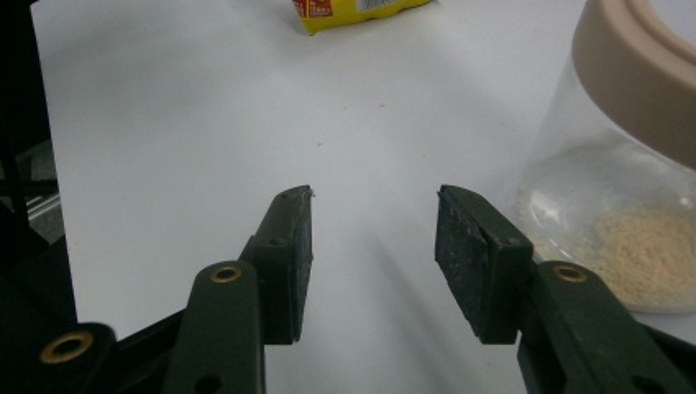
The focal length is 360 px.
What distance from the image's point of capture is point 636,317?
125 millimetres

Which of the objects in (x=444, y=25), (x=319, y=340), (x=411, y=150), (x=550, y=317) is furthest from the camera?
(x=444, y=25)

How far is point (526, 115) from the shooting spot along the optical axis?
0.590ft

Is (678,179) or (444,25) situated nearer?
(678,179)

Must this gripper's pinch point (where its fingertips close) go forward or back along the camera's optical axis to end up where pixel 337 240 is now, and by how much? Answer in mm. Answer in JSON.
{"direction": "forward", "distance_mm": 50}

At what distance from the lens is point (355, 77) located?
218 millimetres

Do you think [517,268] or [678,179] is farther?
[678,179]

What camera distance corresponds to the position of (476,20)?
226 millimetres

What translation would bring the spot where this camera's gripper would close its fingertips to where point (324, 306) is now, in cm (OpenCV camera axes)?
(-1.8, 3.9, 3.5)

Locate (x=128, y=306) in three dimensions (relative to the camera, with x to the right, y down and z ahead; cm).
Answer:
(-10.2, 5.1, 16.6)

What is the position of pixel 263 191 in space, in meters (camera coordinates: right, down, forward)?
(-0.044, -0.003, 0.186)

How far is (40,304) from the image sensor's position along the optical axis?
0.780 ft

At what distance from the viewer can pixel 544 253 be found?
0.465 feet

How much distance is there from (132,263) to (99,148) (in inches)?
3.90

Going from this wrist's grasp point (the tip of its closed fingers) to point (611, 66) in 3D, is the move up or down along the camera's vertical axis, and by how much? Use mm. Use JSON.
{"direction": "up", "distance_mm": 34}

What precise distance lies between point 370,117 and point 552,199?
0.326ft

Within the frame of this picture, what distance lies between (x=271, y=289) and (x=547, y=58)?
0.203 meters

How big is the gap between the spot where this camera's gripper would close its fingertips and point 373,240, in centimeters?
4.8

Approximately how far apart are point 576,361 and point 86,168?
26.5 cm

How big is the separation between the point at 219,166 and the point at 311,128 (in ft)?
0.184

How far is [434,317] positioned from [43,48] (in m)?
0.391

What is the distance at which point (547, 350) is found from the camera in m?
0.062

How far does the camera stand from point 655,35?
69mm

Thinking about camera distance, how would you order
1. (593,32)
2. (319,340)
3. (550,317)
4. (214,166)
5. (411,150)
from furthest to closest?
(214,166)
(411,150)
(319,340)
(593,32)
(550,317)

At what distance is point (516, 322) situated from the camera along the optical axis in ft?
0.243

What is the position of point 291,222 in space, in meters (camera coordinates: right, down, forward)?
(-0.013, 0.006, 0.082)

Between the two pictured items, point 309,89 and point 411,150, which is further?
point 309,89
